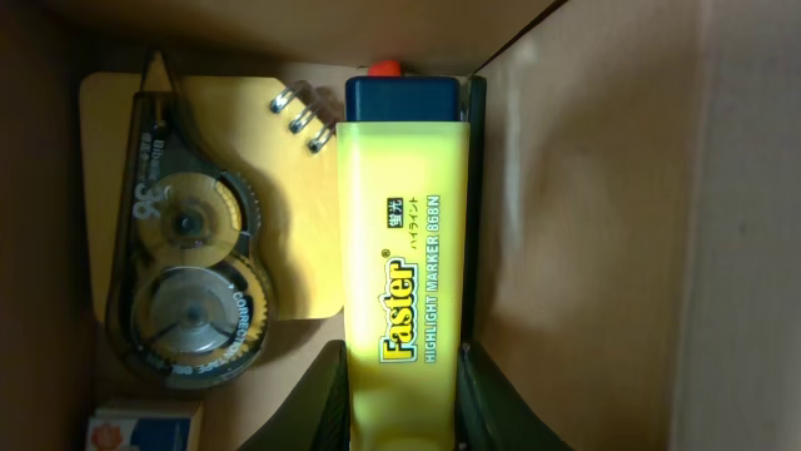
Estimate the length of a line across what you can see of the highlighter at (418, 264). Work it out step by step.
True size: about 2.2 cm
Edges: (344, 264), (462, 264)
Size in pixels = 462 - 344 = 118 px
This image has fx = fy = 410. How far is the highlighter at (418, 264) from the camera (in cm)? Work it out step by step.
Depth = focal length * true size / size in pixels = 410 * 2.2 / 118 = 7.6 cm
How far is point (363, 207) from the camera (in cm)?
7.3
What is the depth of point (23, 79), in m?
0.105
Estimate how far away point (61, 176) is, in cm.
12.1
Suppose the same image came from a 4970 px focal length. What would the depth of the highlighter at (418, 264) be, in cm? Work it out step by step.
Depth = focal length * true size / size in pixels = 4970 * 2.2 / 118 = 92.7 cm
